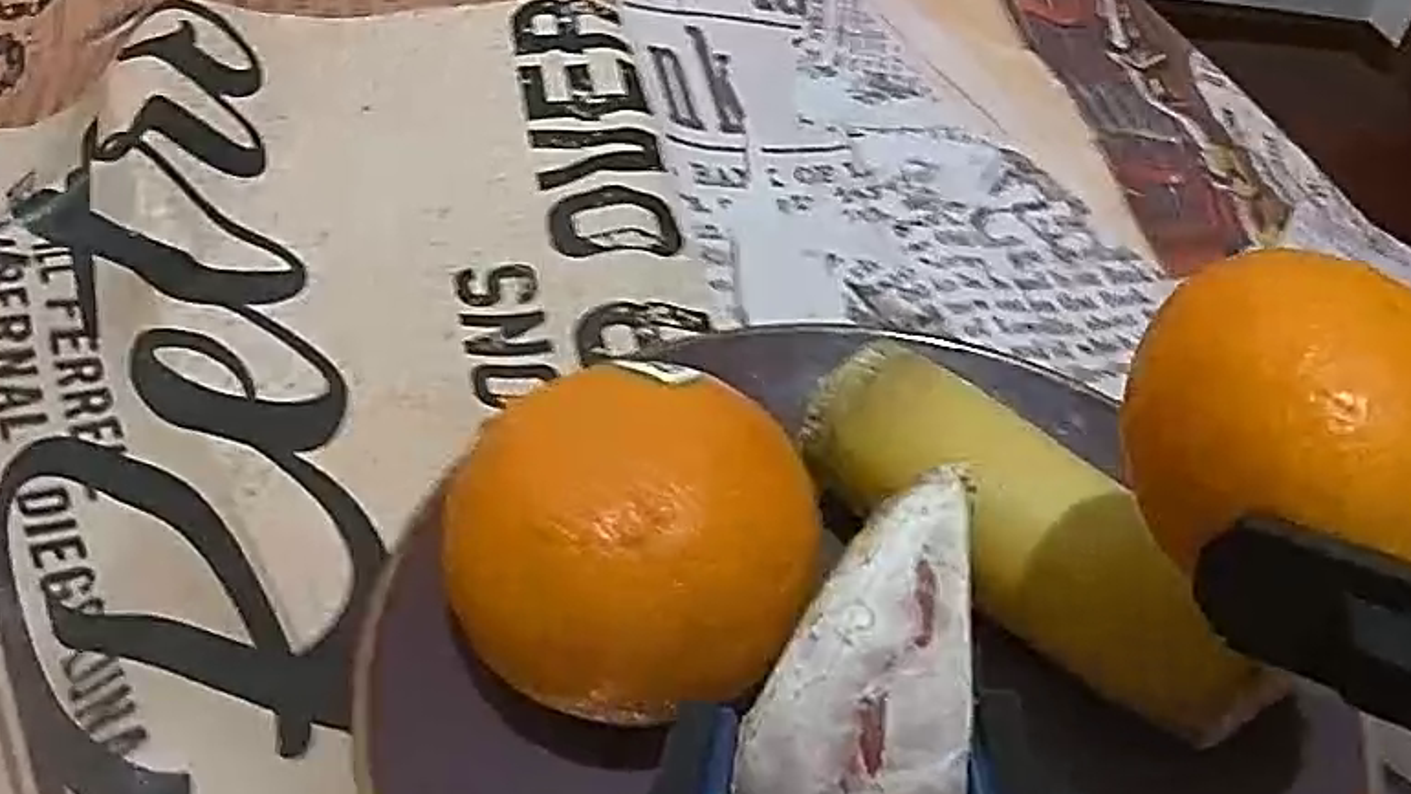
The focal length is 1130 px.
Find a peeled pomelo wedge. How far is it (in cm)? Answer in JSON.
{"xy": [864, 787], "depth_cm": 9.9}
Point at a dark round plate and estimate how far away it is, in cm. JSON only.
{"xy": [433, 732], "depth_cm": 18.0}
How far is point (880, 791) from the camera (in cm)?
9.9
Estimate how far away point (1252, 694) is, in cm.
19.6
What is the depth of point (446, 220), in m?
0.299
